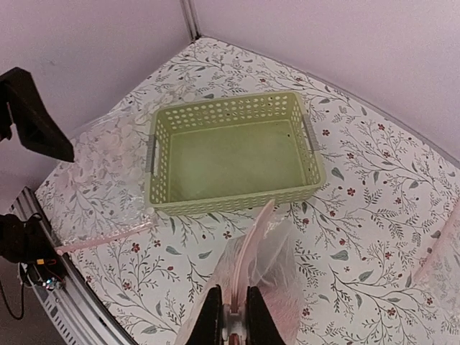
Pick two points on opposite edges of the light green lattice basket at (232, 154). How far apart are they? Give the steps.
Physical size: about 29.4 cm
Opposite edges: (147, 165), (316, 142)
Size in the image = sqrt((316 - 147)^2 + (165 - 142)^2) = 171 px
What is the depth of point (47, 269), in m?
0.400
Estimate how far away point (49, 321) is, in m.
0.362
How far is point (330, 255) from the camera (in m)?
0.385
